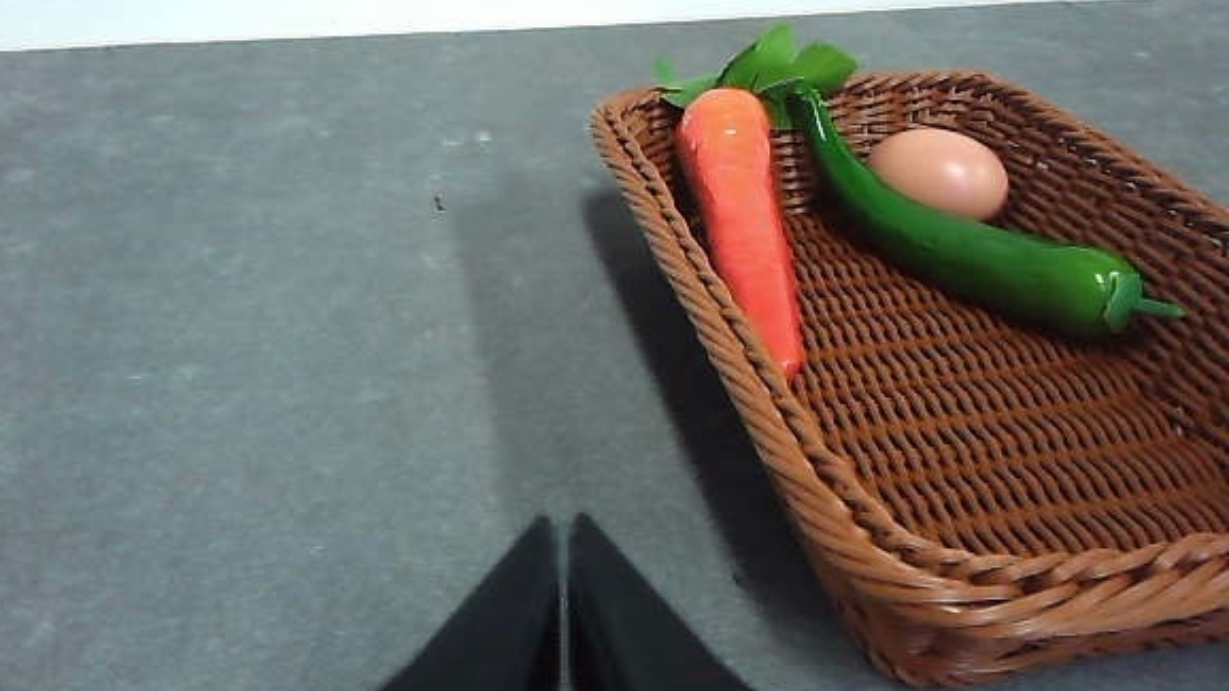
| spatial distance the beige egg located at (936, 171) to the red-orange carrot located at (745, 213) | 0.10 m |
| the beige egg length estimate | 0.06 m |
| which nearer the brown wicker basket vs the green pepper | the brown wicker basket |
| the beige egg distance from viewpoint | 0.41 m |
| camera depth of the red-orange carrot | 0.36 m |
